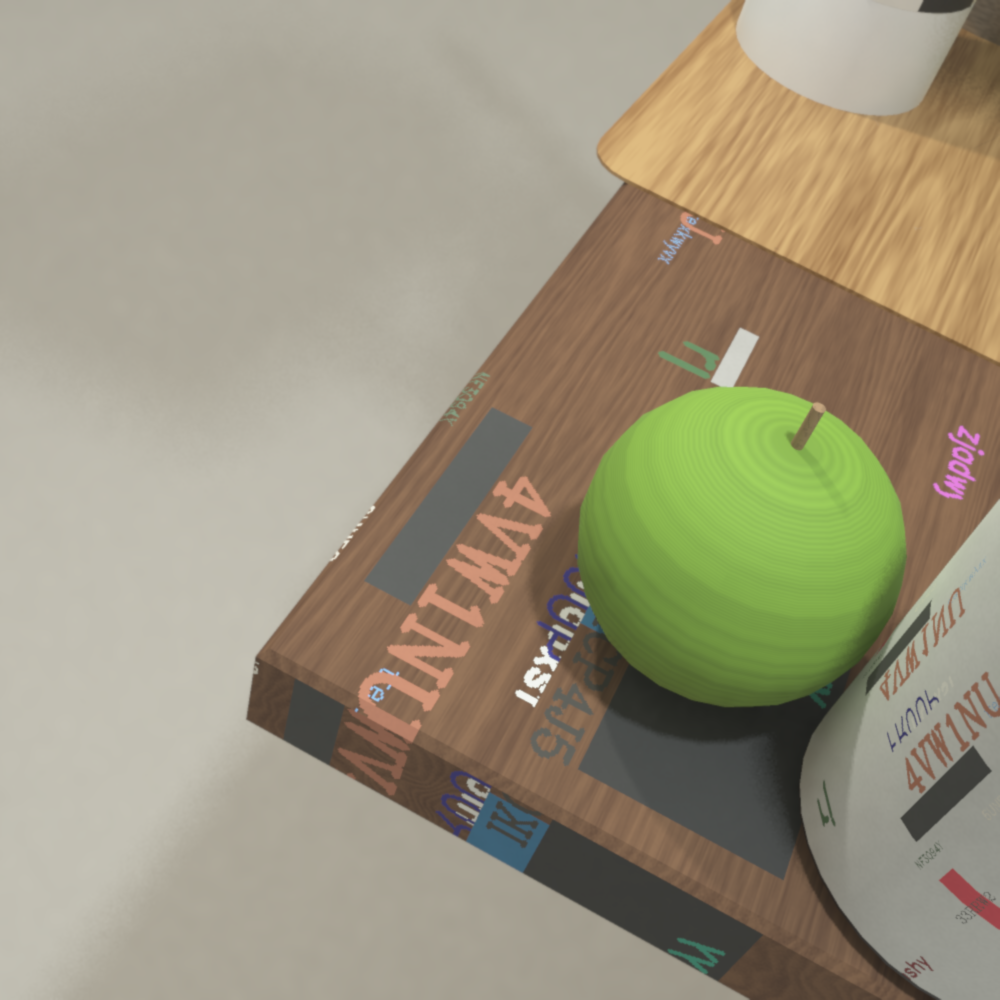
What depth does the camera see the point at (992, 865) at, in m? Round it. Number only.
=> 0.20
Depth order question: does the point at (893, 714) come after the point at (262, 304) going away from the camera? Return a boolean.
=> false
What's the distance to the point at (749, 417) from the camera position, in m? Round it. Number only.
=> 0.24
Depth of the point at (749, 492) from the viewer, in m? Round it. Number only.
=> 0.23
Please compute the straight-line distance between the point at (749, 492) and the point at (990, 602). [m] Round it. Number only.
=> 0.05
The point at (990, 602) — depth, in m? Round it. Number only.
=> 0.19
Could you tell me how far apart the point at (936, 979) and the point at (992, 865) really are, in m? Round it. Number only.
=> 0.04
